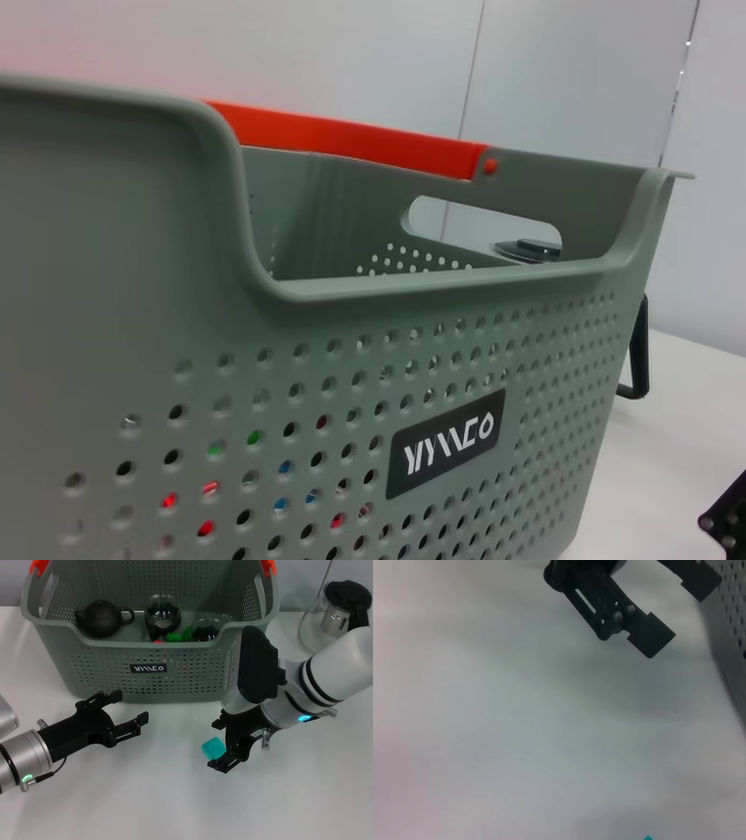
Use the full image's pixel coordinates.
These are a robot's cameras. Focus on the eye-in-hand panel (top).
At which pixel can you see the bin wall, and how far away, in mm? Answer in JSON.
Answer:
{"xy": [349, 384], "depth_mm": 182}

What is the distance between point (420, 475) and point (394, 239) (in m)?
0.264

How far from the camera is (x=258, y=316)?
0.505 ft

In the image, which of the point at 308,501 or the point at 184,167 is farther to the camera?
the point at 308,501

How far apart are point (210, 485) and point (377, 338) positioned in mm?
54

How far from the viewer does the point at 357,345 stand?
0.597 ft

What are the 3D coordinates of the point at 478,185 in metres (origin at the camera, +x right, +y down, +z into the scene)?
(0.068, -0.059, 0.425)

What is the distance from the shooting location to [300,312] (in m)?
0.162

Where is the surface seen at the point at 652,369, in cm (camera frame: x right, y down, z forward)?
(28.8, 8.5, 71.6)

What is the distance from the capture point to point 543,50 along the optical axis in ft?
2.202

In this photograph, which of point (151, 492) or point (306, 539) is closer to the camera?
point (151, 492)

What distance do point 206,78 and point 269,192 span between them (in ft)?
0.256

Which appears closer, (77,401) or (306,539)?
(77,401)

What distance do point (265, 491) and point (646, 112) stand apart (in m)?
0.812

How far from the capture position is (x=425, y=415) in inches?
8.22

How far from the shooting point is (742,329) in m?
0.855

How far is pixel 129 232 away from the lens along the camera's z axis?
0.424 feet

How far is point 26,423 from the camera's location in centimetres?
12.7
